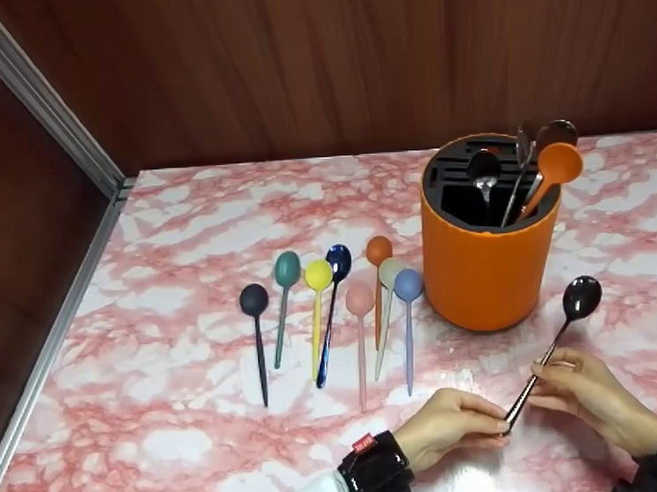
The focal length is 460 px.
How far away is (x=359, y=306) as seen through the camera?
64.2 centimetres

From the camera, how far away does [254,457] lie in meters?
0.566

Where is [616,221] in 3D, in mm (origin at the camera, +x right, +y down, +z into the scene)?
(432, -37, 634)

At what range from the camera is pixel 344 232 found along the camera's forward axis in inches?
28.98

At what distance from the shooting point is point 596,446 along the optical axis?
474 millimetres

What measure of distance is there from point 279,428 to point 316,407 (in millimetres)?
49

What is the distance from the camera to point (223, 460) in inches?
22.50

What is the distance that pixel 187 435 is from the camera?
1.972 feet

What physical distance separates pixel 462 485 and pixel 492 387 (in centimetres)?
11.5

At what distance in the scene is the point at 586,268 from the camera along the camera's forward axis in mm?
603

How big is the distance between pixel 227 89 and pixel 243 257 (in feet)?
0.898

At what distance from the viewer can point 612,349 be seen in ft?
1.742

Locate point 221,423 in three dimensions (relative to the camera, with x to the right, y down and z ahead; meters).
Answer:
(-0.128, 0.217, 0.599)

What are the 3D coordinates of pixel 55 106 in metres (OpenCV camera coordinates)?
(-0.422, -0.220, 0.811)

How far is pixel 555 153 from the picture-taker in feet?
1.297

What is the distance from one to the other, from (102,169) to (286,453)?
63.0 centimetres

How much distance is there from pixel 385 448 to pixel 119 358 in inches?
16.90

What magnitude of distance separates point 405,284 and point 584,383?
275mm
